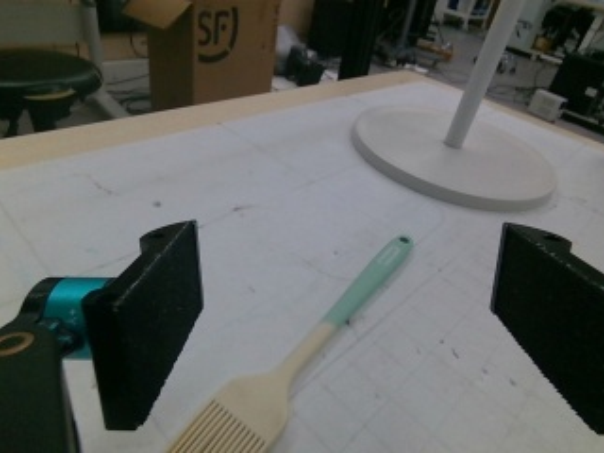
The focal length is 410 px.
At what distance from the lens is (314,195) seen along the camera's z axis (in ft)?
1.067

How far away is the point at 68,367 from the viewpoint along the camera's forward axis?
17.9cm

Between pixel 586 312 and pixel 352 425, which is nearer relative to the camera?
pixel 586 312

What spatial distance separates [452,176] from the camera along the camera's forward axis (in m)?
0.368

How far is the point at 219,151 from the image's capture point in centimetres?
36.1

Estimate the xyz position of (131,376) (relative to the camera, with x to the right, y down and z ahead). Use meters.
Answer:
(-0.028, 0.025, 0.068)

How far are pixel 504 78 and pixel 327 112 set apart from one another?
13.259 feet

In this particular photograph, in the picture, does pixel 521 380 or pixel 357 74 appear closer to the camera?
pixel 521 380

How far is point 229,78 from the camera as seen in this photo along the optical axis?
1.826 m

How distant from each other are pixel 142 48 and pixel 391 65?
1.977 meters

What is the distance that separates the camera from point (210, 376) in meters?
0.186

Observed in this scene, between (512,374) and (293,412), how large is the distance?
0.119 metres

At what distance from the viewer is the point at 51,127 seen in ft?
3.405

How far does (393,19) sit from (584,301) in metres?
4.379

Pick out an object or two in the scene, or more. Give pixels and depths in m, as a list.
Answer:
- brush [304, 355]: 0.203 m

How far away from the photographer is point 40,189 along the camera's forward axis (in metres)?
0.277

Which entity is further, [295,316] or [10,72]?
[10,72]

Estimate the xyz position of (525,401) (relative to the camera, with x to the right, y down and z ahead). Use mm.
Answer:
(111, 87, 200)
